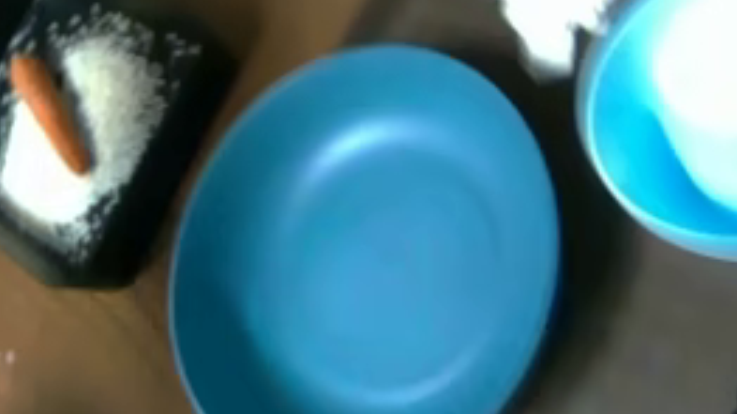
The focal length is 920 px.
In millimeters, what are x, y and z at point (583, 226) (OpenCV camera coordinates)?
(93, 7, 416)

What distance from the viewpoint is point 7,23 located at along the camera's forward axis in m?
0.689

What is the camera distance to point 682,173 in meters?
0.364

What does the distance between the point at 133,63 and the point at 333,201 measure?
8.24 inches

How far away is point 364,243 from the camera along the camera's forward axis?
0.468 m

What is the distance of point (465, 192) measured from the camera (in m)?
0.445

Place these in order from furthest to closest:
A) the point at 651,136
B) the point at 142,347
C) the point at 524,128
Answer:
the point at 142,347, the point at 524,128, the point at 651,136

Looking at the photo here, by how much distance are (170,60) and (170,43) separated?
13 millimetres

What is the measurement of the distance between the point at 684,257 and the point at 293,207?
194 mm

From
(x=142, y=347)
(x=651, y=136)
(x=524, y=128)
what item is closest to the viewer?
(x=651, y=136)

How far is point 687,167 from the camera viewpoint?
359 millimetres

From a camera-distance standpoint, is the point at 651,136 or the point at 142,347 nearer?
the point at 651,136

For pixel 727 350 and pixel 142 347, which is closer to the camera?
pixel 727 350

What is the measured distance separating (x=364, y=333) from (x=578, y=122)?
14.2cm

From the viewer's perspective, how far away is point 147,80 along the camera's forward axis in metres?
0.591

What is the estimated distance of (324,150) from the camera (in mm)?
480

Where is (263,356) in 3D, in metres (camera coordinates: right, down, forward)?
(-0.055, 0.075, 0.472)

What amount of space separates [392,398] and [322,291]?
0.221ft

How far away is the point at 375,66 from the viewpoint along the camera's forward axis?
448mm

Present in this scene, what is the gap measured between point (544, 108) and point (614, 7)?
5.6cm

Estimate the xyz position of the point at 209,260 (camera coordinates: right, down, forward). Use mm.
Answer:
(-84, 27, 476)

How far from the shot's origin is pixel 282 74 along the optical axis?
53.6 cm
